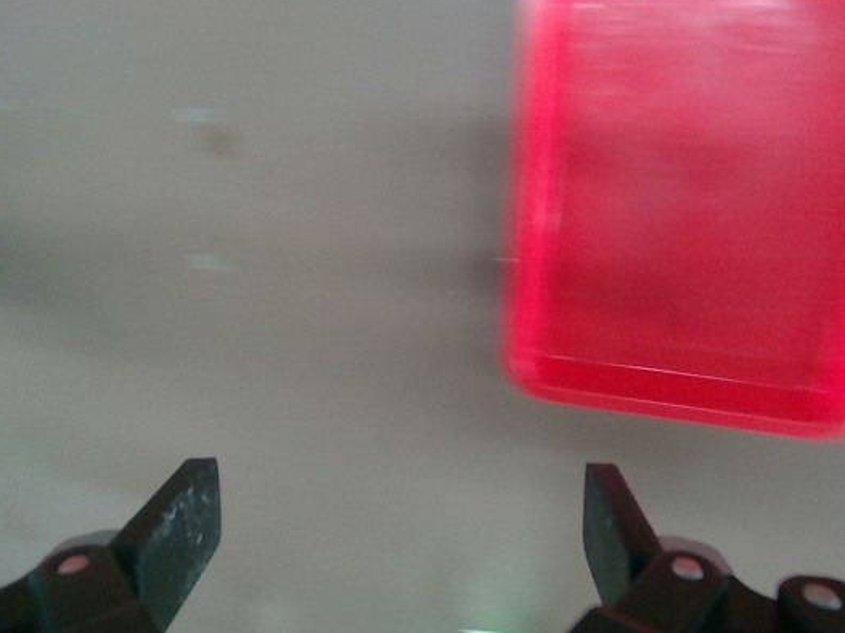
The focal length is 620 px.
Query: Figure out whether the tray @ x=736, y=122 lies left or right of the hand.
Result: right
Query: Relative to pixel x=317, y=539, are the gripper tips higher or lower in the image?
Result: higher
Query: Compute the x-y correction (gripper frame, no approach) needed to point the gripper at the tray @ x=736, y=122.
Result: 21.0 centimeters to the right, 11.6 centimeters up
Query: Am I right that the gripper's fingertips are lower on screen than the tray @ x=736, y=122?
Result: yes
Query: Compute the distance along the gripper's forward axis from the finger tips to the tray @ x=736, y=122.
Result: 27.2 centimeters
